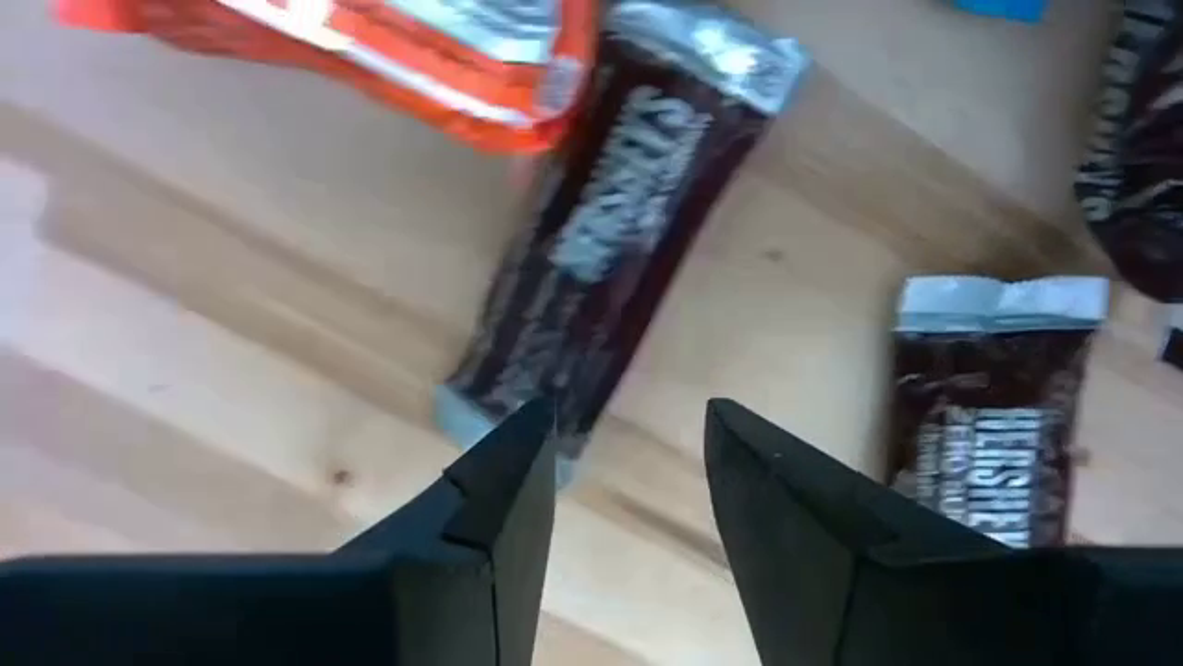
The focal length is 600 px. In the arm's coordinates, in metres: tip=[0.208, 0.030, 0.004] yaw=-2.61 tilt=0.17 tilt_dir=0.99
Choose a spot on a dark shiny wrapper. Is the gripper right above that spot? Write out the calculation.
Dark shiny wrapper: pixel (695, 76)
Spot straight below the gripper: (650, 397)
Offset right in the image: about 0.005 m
Offset up in the image: about 0.060 m
Image right, in the arm's axes = (cos(yaw), sin(yaw)) = (cos(-2.61), sin(-2.61)) = (-0.862, -0.507)
Image up, in the arm's axes = (-sin(yaw), cos(yaw)) = (0.507, -0.862)
Move = offset right * image right + offset up * image up = 0.005 * (-0.862, -0.507) + 0.060 * (0.507, -0.862) = (0.026, -0.054) m
New position = tip + move = (0.208, 0.030) + (0.026, -0.054) = (0.234, -0.024) m
Distance to move = sqrt(0.026^2 + (-0.054)^2) = 0.060 m
Lined up (within 0.02 m)? 0.060 >= 0.02, so no
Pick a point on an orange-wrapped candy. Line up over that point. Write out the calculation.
Orange-wrapped candy: pixel (477, 63)
Spot straight below the gripper: (650, 397)
Offset right in the image: about -0.025 m
Offset up in the image: about 0.061 m
Image right, in the arm's axes = (cos(yaw), sin(yaw)) = (cos(-2.61), sin(-2.61)) = (-0.862, -0.507)
Image up, in the arm's axes = (-sin(yaw), cos(yaw)) = (0.507, -0.862)
Move = offset right * image right + offset up * image up = -0.025 * (-0.862, -0.507) + 0.061 * (0.507, -0.862) = (0.052, -0.040) m
New position = tip + move = (0.208, 0.030) + (0.052, -0.040) = (0.260, -0.010) m
Distance to move = sqrt(0.052^2 + (-0.040)^2) = 0.066 m
Already lined up (within 0.02 m)? 0.066 >= 0.02, so no
